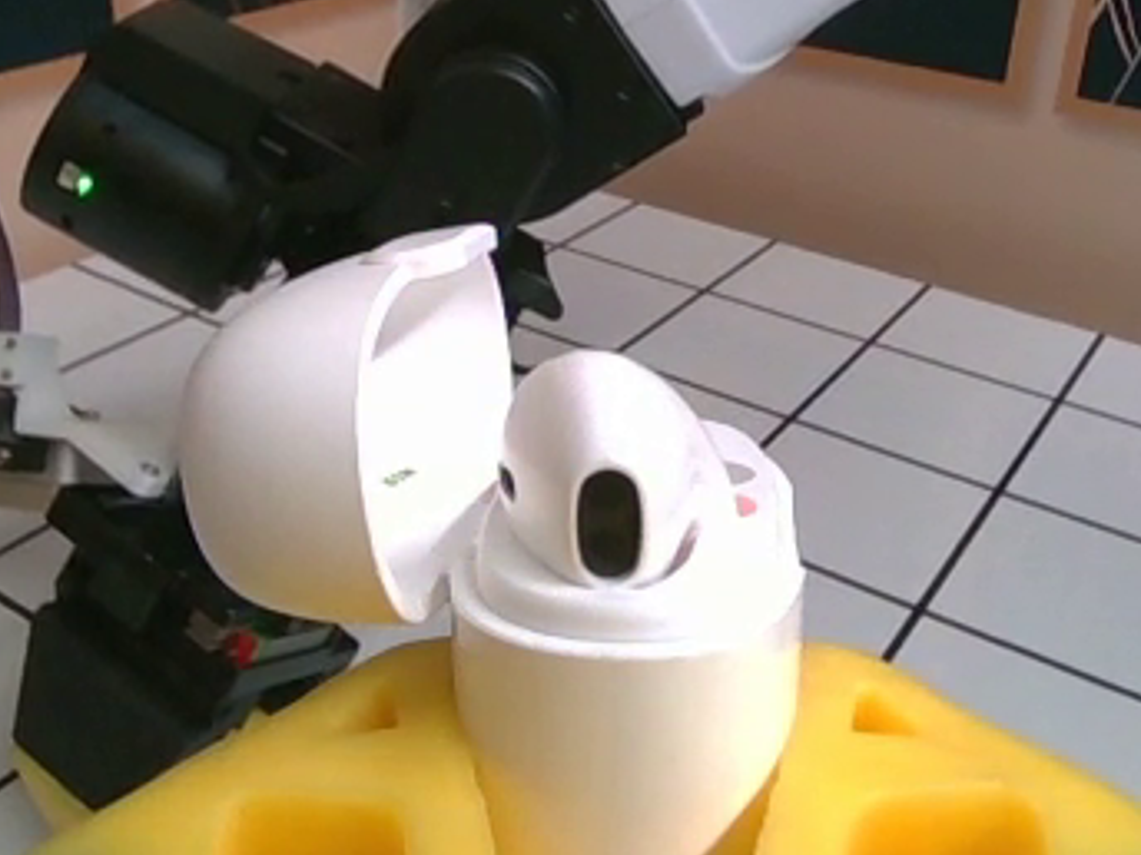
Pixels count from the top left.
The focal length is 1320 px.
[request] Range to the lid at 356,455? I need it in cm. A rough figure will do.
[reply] Depth: 7cm.
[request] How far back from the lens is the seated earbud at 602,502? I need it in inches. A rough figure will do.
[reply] It's roughly 3in from the lens.
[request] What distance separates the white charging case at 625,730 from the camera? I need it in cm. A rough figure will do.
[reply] I'd estimate 7cm.
